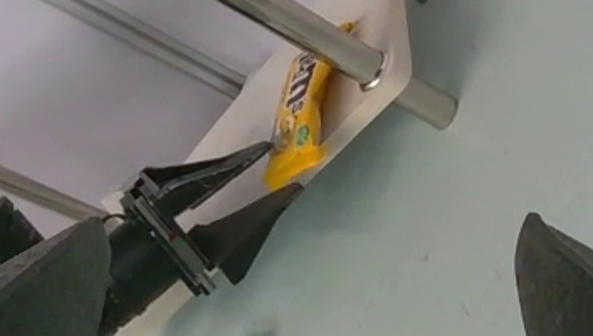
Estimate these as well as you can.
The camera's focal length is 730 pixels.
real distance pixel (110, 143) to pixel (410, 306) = 61.5 cm
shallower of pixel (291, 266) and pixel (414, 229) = pixel (414, 229)
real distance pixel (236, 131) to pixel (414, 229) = 26.7 cm
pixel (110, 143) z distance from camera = 96.5 cm
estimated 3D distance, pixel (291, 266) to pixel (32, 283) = 51.8 cm
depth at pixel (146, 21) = 96.8 cm
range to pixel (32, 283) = 11.0 cm
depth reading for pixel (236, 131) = 70.3 cm
